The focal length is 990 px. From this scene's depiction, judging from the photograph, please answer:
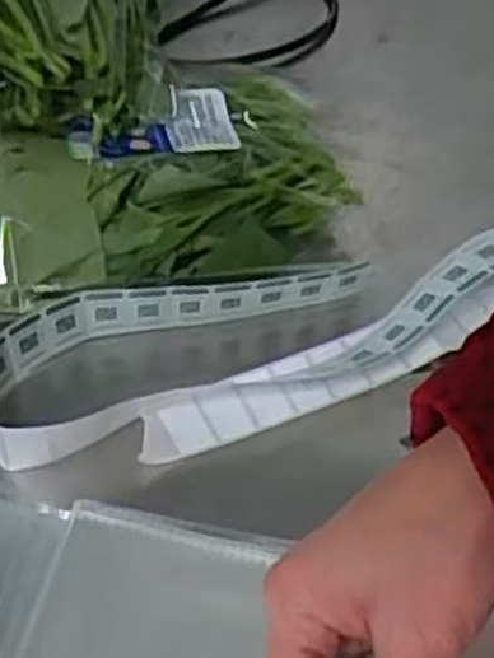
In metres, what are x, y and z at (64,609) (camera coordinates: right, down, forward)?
(-0.081, 0.125, 0.430)

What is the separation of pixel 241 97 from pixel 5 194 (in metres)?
0.166

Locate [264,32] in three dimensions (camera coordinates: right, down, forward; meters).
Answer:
(0.012, -0.217, 0.759)

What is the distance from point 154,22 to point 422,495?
432 mm

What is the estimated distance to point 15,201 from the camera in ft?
1.755

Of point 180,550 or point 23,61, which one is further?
point 23,61

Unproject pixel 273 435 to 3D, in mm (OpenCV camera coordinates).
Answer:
(14, 57, 519)

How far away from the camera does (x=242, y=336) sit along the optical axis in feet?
1.881

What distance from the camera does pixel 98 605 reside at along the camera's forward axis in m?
0.431

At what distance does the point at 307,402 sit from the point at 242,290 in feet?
0.233

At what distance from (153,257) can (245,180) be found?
0.229 feet

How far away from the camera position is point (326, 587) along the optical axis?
304 millimetres

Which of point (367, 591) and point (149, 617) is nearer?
point (367, 591)

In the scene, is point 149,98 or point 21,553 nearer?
point 21,553

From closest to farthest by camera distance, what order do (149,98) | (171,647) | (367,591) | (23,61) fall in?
(367,591)
(171,647)
(23,61)
(149,98)

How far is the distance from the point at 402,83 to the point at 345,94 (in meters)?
0.046

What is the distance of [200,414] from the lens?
0.518 metres

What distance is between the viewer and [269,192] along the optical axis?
56.8cm

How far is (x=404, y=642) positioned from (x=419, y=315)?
0.840 feet

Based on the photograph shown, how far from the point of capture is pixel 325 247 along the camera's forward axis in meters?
0.611

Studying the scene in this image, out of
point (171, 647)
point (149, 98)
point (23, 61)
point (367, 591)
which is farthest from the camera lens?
point (149, 98)

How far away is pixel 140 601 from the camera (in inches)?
17.12

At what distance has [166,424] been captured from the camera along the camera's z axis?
1.686 feet
